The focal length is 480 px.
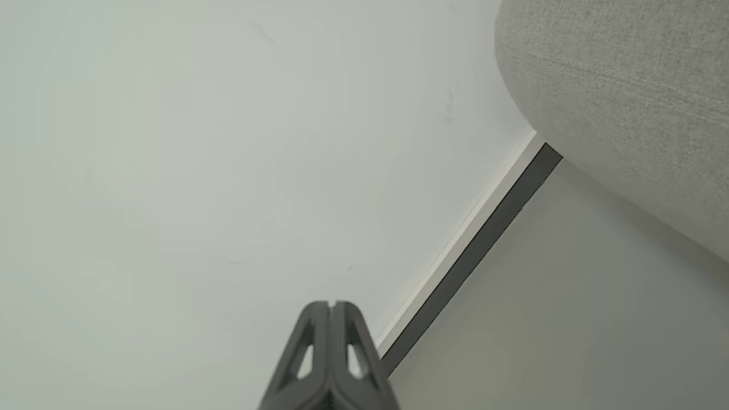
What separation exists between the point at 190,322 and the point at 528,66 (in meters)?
0.66

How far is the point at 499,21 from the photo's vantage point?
43.6 centimetres

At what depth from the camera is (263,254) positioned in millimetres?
758

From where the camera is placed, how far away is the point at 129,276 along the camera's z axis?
2.397 feet

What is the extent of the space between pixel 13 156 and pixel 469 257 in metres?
0.70

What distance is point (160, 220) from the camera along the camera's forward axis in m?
0.70

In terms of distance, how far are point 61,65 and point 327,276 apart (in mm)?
474

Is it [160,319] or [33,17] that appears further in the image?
[160,319]

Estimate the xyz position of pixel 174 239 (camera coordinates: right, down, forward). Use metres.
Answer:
(-0.293, 0.051, 0.721)

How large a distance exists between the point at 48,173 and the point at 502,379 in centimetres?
70.7

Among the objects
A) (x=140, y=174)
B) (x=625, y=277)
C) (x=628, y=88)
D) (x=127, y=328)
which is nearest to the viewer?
(x=628, y=88)

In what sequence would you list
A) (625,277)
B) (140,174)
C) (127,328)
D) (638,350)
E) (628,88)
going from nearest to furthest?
(628,88) < (638,350) < (625,277) < (140,174) < (127,328)

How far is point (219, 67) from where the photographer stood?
25.20 inches

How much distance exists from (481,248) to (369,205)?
0.705 ft

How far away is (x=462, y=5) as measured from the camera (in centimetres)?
66.8

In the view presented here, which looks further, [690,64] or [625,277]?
[625,277]

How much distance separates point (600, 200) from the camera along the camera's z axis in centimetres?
67.9

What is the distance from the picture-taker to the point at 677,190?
273 millimetres

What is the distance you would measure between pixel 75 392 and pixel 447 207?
2.438 ft

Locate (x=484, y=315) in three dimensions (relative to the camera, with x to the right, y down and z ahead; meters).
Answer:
(0.195, 0.179, 0.771)

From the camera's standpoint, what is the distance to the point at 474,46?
69.2 cm

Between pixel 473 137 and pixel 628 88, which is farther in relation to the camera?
pixel 473 137

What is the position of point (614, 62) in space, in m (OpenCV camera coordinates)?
(0.138, -0.078, 0.284)
